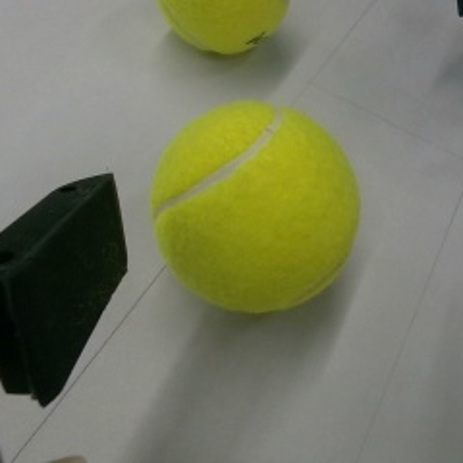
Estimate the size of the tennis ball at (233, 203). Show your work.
True span ≈ 6.1 cm
Endpoints: (152, 186), (356, 229)
Apparent span = √((356 - 152)² + (229 - 186)²) = 208 px
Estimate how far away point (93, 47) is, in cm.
21.2
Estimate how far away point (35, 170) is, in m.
0.17
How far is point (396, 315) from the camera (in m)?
0.16
